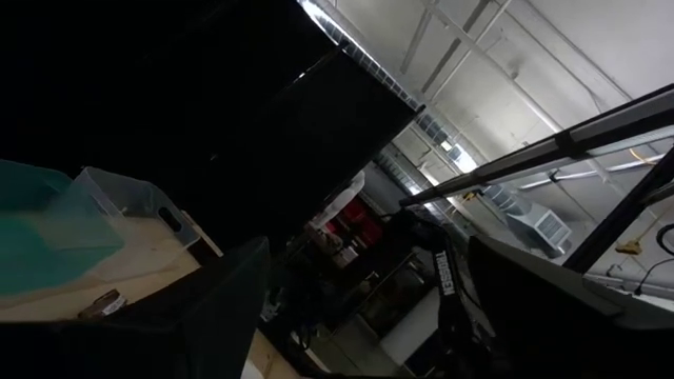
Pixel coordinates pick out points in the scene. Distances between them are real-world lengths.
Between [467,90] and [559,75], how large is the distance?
948mm

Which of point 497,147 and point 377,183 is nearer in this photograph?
point 497,147

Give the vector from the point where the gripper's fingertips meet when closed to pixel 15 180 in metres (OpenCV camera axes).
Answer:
(-0.371, -0.033, 0.267)

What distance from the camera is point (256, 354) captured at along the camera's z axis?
1.992 feet

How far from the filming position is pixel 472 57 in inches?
113.49

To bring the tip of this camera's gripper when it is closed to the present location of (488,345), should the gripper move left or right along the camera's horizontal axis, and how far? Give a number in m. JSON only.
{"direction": "right", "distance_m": 0.224}

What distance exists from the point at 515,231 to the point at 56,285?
13.729 ft

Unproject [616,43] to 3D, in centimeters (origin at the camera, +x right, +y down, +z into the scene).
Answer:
(160.1, -86.2, 194.8)

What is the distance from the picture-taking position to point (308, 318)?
2.463 feet

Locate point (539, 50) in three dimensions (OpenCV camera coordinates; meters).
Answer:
(1.411, -1.006, 2.378)

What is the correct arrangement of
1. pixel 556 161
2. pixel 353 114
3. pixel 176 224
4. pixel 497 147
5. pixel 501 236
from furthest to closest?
pixel 501 236 → pixel 497 147 → pixel 556 161 → pixel 353 114 → pixel 176 224

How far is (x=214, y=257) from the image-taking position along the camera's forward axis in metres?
0.84

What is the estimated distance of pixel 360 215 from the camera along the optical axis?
402.7 centimetres

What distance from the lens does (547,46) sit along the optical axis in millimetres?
2308

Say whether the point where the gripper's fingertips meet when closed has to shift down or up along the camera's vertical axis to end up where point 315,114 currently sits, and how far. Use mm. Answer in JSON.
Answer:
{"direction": "up", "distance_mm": 406}

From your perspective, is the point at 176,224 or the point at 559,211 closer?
the point at 176,224

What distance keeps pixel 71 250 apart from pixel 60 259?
0.044ft

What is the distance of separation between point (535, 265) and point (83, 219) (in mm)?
496

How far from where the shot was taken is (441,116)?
3817 mm

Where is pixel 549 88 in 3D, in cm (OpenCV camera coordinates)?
(158.7, -78.6, 255.4)

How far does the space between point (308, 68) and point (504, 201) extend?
2.83 m

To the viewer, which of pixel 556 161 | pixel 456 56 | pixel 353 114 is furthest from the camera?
pixel 456 56

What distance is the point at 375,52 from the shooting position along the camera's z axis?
3.78 meters

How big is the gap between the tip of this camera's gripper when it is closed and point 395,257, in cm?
65.1

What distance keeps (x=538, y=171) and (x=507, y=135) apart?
1134 mm

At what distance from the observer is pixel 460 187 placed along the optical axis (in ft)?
11.15

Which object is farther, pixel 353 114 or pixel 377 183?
pixel 377 183
